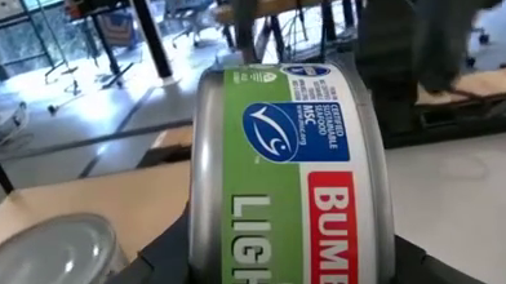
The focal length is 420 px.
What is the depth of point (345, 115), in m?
0.075
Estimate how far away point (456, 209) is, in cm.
41.0
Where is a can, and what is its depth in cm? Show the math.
Position in the image: (293, 236)
Opposite edges: (191, 222), (391, 222)
Size in pixels = 391 - 191 = 200 px
Real size: about 3.2 cm
Depth = focal length * real size / size in pixels = 420 * 3.2 / 200 = 6.7 cm
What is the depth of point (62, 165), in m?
2.832
